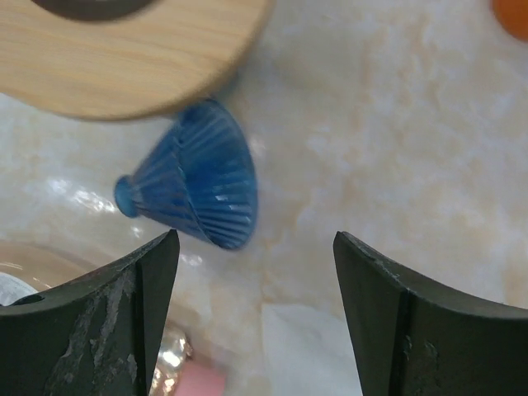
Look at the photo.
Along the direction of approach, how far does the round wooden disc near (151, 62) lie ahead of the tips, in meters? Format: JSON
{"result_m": 0.021}

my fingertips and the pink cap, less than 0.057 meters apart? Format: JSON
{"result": false}

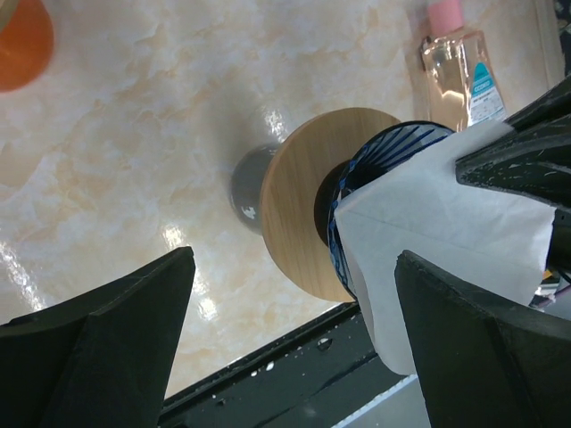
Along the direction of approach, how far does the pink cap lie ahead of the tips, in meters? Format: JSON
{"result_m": 0.293}

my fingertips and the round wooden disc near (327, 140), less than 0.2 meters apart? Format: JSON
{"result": true}

